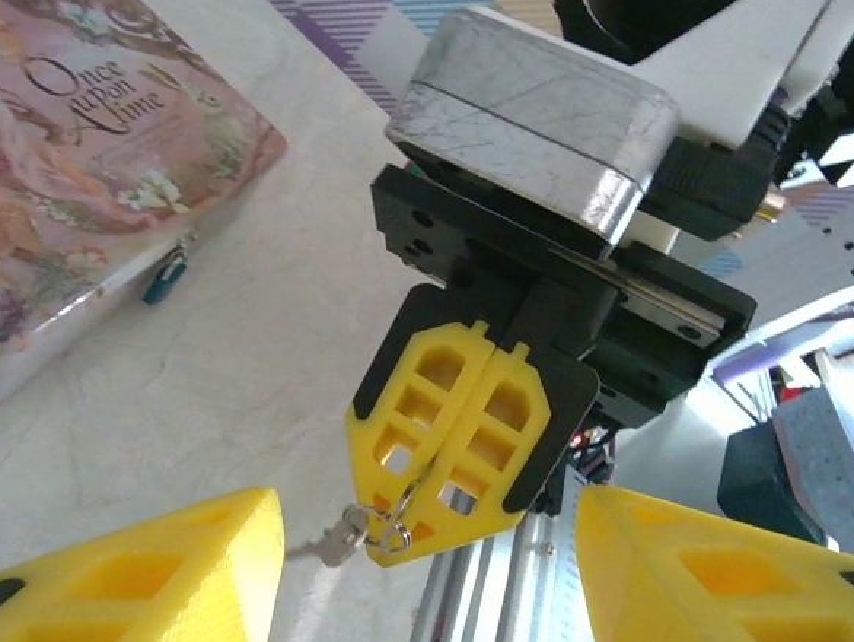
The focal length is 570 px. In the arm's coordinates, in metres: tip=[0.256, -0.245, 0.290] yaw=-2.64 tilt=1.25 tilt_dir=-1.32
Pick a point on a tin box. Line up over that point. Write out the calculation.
Tin box: at (83, 139)
Spot straight below the gripper: below the image
Gap right in the image ≈ -0.098 m
Gap up in the image ≈ 0.236 m
Image right, in the arm's axes = (cos(yaw), sin(yaw)) = (cos(-2.64), sin(-2.64)) = (-0.877, -0.481)
Image up, in the arm's axes = (-sin(yaw), cos(yaw)) = (0.481, -0.877)
Move = gap right × image right + gap up × image up = -0.098 × (-0.877, -0.481) + 0.236 × (0.481, -0.877) = (0.199, -0.160) m
Goal = tip + move = (0.256, -0.245) + (0.199, -0.160) = (0.455, -0.405) m
Length of the move = √(0.199² + (-0.160)²) = 0.255 m
Lined up to begin with (within 0.02 m)? 0.255 ≥ 0.02, so no
